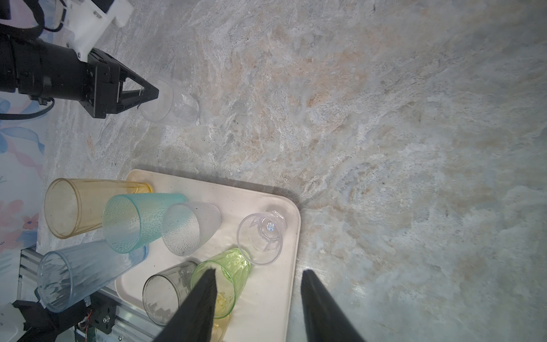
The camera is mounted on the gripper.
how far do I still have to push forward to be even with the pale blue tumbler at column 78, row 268 13.4cm.
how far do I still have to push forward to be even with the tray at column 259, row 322 12.5cm.
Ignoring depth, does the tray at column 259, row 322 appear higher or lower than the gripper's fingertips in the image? Lower.
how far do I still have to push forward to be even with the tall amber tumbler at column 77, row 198 16.5cm.
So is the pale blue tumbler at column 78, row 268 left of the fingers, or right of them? Left.
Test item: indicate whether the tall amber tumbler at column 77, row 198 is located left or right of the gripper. Left.
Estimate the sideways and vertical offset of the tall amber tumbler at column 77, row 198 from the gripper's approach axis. 26.7cm to the left; 6.8cm down.
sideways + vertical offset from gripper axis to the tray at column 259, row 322 0.5cm to the left; 27.8cm down.
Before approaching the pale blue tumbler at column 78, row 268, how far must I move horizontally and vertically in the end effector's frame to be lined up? 28.0cm to the left; 16.7cm down.
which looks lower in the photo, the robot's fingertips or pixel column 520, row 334 Pixel column 520, row 334.
